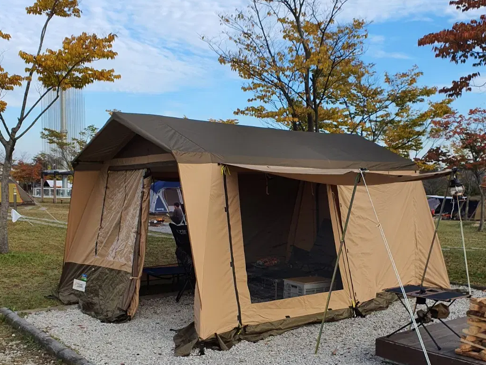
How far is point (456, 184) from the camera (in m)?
5.141
